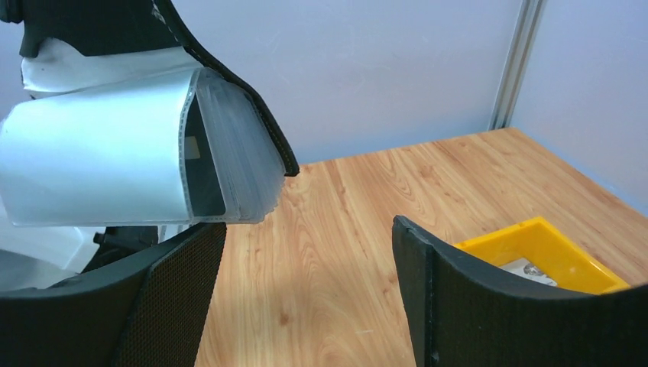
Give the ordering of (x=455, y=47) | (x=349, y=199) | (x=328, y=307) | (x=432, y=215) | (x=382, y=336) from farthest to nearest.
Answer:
1. (x=455, y=47)
2. (x=349, y=199)
3. (x=432, y=215)
4. (x=328, y=307)
5. (x=382, y=336)

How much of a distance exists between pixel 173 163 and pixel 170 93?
0.023m

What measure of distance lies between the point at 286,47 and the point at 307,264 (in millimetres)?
383

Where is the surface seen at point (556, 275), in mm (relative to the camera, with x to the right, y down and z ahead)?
(304, 121, 420)

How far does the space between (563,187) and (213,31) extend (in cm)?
67.4

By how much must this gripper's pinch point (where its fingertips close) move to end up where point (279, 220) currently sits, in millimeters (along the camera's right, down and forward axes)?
(-67, 49, 427)

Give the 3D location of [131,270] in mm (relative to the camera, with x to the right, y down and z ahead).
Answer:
(-49, 23, 84)

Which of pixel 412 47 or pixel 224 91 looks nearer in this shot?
pixel 224 91

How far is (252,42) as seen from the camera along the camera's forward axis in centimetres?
57.6

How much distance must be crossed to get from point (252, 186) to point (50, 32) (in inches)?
3.41

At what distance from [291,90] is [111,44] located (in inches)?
21.64

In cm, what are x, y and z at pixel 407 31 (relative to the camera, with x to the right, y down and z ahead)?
(16.6, -28.6, 62.5)

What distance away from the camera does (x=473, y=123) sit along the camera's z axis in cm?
78.4

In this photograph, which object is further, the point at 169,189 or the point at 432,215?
the point at 432,215

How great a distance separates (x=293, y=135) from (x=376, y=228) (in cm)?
27.8

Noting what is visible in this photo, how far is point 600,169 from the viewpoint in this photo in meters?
0.586

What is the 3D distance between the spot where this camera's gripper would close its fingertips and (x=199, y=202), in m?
0.052

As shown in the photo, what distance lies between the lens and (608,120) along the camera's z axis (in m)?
0.558

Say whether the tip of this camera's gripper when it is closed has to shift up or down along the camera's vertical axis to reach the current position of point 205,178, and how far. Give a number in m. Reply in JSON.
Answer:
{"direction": "up", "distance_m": 0.021}

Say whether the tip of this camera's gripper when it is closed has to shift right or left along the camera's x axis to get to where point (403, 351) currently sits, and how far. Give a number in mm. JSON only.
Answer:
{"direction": "right", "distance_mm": 103}

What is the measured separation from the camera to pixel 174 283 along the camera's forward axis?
99 mm

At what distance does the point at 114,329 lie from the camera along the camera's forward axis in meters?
0.070

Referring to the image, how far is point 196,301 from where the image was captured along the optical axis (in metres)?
0.116

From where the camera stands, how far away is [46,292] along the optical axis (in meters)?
0.060

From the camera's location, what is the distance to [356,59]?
63.5 cm

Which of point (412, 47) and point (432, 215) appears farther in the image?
point (412, 47)

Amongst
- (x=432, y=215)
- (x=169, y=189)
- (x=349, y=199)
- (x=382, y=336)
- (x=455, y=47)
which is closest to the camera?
(x=169, y=189)
